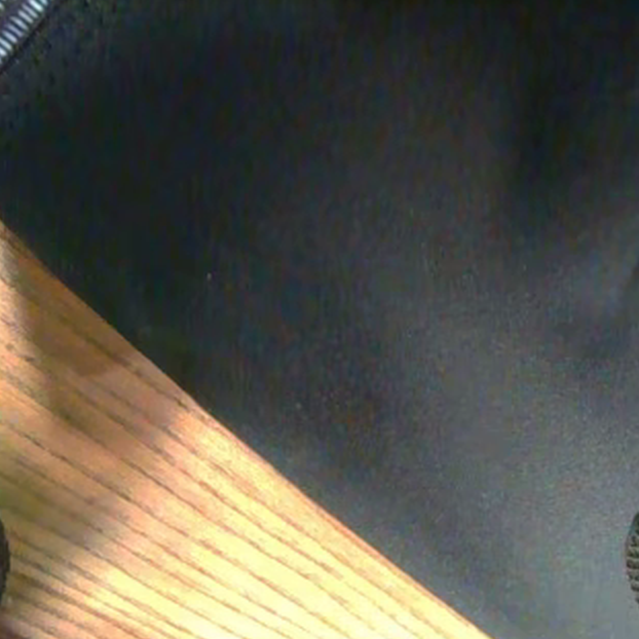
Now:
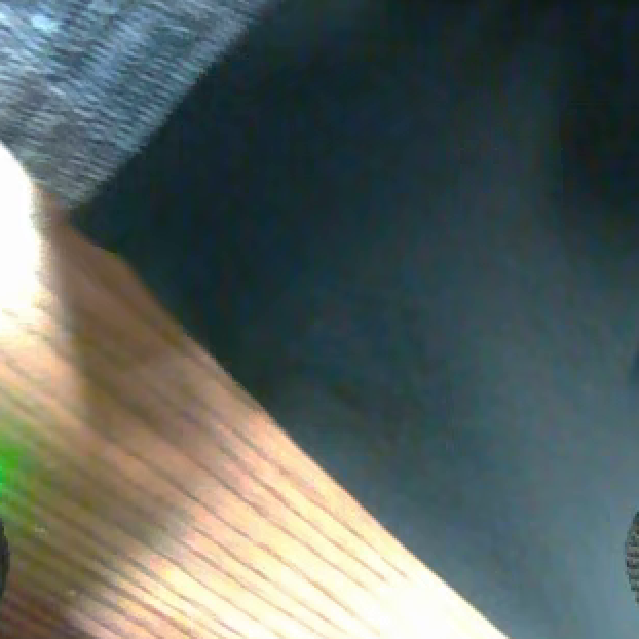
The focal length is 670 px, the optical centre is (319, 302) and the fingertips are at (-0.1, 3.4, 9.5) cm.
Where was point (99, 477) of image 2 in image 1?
[30, 483]
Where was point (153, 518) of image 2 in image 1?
[88, 521]
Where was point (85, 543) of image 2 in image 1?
[20, 550]
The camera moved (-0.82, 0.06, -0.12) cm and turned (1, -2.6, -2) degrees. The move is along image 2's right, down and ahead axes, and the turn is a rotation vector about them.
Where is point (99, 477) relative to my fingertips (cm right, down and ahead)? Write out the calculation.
In image 1: (30, 483)
Lens distortion: small
Corrected for the turn = (30, 483) rotated by (-1, 2.6, 2) degrees = (58, 483)
Disparity in x = 58 - 99 = -41 px
Pixels from centre = 58 - 319 = -261 px
Depth = (focal length * move right - pixels from centre * move ahead) / disparity = (670 * (-0.82) - (-261) * (-0.12)) / (-41) = (-549.4 - 31.32) / (-41) = -580.72 / (-41) = 14.2 cm
Right of the camera = (x - centre x) * depth / focal length = (99 - 319) * 14.2 / 670 = -4.7 cm
Down from the camera = (y - centre y) * depth / focal length = (477 - 302) * 14.2 / 670 = 3.7 cm
Offset = (right, down, depth) - fingertips = (-4.7, 3.7, 14.2) - (-0.1, 3.4, 9.5) = (-4.6, 0.3, 4.7) cm
Between the fingers? no
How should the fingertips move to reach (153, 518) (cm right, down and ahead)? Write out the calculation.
In image 1: (88, 521)
Lens distortion: small
Corrected for the turn = (88, 521) rotated by (-1, 2.6, 2) degrees = (113, 523)
Disparity in x = 113 - 153 = -40 px
Pixels from centre = 113 - 319 = -206 px
Depth = (focal length * move right - pixels from centre * move ahead) / disparity = (670 * (-0.82) - (-206) * (-0.12)) / (-40) = (-549.4 - 24.72) / (-40) = -574.12 / (-40) = 14.4 cm
Right of the camera = (x - centre x) * depth / focal length = (153 - 319) * 14.4 / 670 = -3.6 cm
Down from the camera = (y - centre y) * depth / focal length = (518 - 302) * 14.4 / 670 = 4.6 cm
Offset = (right, down, depth) - fingertips = (-3.6, 4.6, 14.4) - (-0.1, 3.4, 9.5) = (-3.5, 1.2, 4.9) cm
Between the fingers? no
